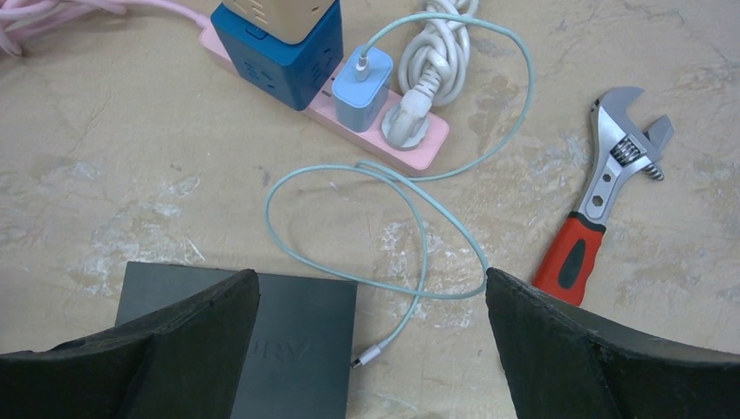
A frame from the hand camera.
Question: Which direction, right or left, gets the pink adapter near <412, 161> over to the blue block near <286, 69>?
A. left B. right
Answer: A.

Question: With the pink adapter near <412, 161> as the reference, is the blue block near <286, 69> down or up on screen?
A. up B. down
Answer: A.

